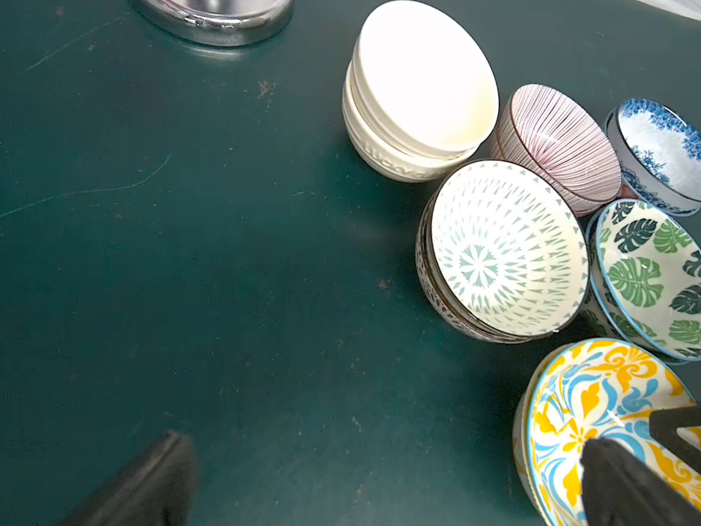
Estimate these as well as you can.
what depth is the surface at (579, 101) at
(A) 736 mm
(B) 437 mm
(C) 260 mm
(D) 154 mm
B
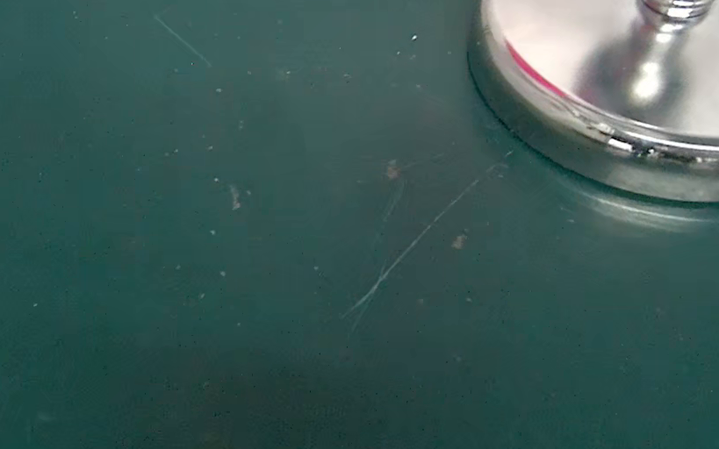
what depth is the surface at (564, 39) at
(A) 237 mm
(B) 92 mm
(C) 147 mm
A
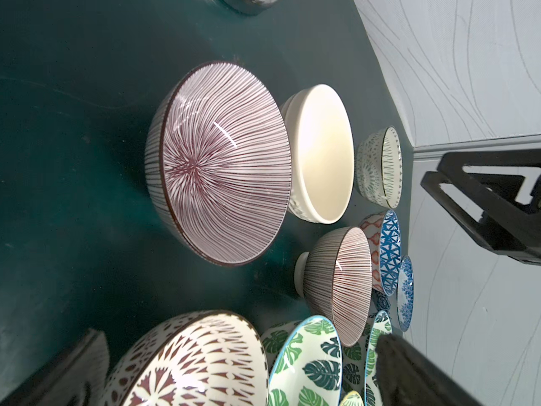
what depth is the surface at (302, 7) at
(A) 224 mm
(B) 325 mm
B
